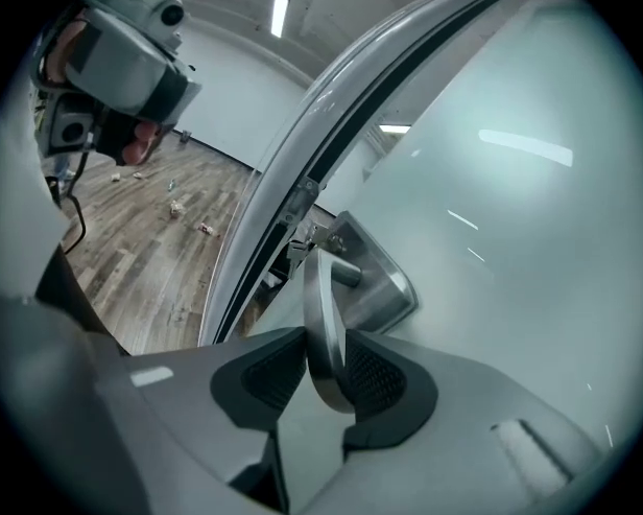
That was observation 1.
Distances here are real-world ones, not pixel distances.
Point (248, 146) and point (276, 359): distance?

~502 centimetres

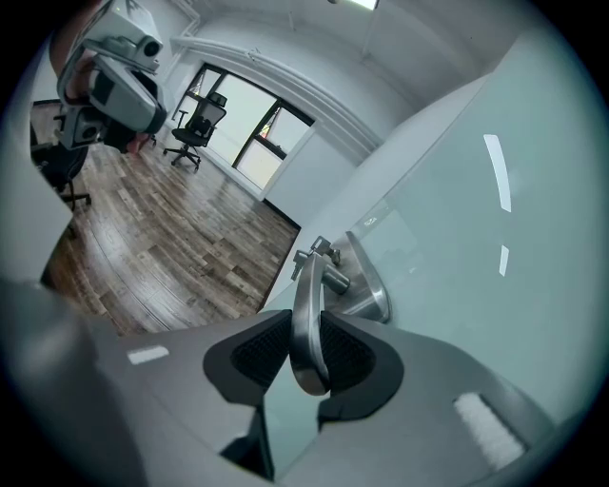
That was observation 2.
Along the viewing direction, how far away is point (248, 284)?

~131 centimetres

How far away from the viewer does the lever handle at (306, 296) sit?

~11 centimetres

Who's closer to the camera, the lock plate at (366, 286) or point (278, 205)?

the lock plate at (366, 286)

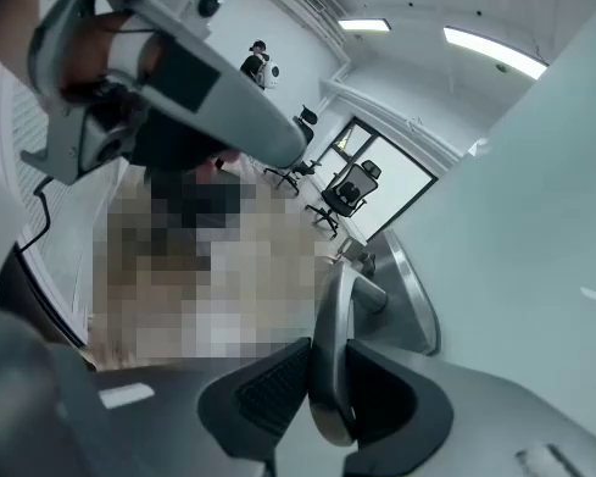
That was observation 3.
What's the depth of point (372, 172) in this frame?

~251 centimetres

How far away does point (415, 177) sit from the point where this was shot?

~257 centimetres

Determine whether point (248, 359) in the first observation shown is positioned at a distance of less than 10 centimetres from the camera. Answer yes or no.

yes

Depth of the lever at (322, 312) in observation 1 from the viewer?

~10 centimetres

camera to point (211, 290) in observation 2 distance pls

~102 centimetres

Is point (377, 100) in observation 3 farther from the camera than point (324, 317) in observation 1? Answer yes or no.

yes

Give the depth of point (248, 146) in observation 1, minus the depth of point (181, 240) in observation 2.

248 centimetres

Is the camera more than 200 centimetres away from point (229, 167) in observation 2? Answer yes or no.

yes

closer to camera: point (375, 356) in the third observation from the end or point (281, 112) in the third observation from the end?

point (375, 356) in the third observation from the end

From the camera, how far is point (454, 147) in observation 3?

~190 centimetres

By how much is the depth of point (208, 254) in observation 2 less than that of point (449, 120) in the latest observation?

75 centimetres

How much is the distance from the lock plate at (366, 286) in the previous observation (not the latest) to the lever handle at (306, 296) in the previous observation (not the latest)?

~7 centimetres

